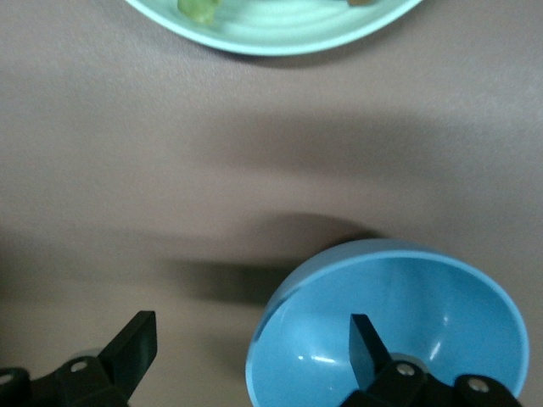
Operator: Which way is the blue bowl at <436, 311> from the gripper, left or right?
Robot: Right!
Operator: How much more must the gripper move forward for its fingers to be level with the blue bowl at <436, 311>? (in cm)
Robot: Approx. 3 cm.
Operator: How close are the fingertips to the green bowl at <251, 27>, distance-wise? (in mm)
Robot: My estimate: 146 mm.
